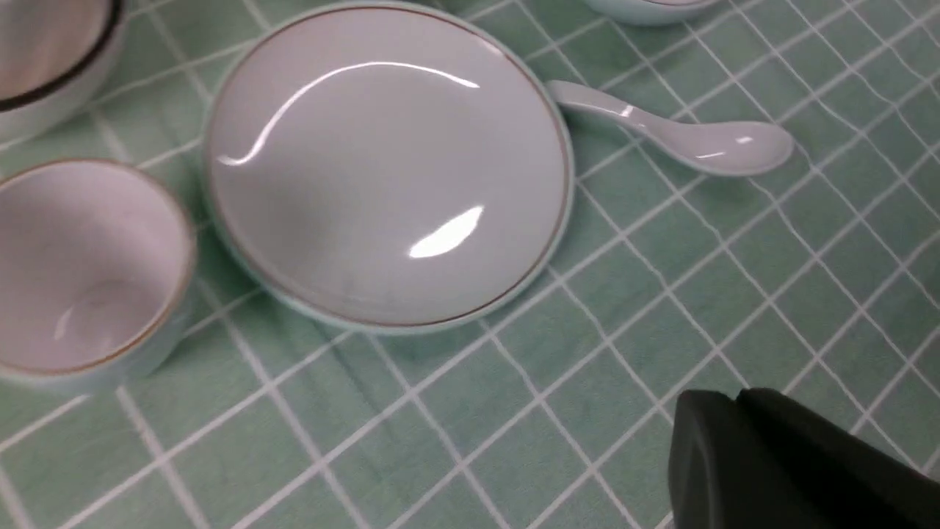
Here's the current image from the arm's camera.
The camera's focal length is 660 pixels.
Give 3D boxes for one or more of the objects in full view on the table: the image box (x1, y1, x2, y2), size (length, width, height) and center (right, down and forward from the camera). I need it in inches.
- white ceramic plate: [206, 2, 574, 333]; [7.0, 6.8, 0.8]; [-1.4, -2.0, 13.2] in
- white soup spoon: [546, 81, 795, 176]; [5.4, 1.2, 1.2]; [4.3, -3.1, 15.0] in

